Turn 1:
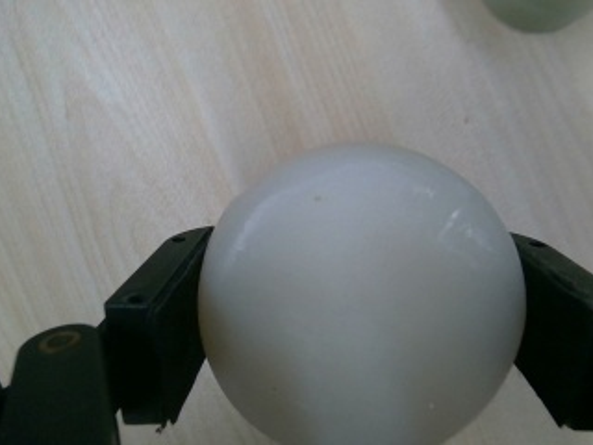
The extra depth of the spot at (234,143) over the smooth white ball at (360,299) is 6.7 cm.
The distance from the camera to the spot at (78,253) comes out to 14.4 cm.
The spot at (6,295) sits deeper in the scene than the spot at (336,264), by 7.6 cm.
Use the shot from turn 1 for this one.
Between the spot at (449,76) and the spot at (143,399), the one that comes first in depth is the spot at (143,399).
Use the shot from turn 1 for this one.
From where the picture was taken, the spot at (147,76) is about 13.7 cm away.
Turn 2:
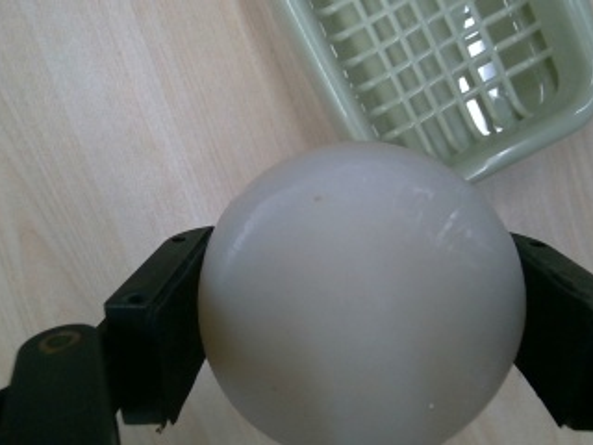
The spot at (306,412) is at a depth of 7.6 cm.
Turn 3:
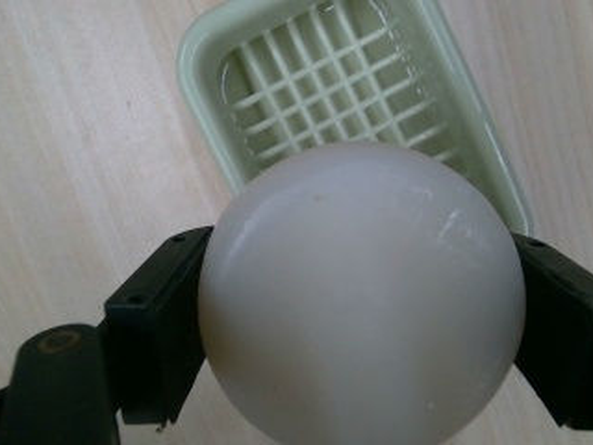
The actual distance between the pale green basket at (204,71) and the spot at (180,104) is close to 3.5 cm.
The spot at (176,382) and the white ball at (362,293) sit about 3.8 cm from each other.
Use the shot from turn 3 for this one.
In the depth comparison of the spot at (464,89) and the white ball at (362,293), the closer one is the white ball at (362,293).
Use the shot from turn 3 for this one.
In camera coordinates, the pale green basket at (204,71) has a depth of 13.0 cm.
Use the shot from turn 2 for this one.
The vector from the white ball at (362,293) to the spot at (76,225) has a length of 14.5 cm.
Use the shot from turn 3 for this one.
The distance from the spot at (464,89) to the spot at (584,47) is 7.2 cm.
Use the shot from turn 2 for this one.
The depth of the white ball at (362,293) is 7.1 cm.
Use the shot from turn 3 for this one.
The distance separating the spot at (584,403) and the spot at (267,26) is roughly 13.3 cm.
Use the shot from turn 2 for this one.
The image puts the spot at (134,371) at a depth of 6.9 cm.
